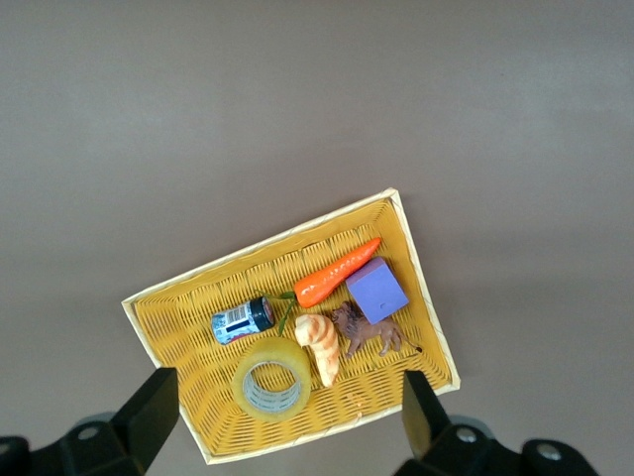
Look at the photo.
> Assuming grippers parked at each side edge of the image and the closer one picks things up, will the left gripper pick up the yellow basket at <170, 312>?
Yes
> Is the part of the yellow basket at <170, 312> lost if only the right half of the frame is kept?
Yes
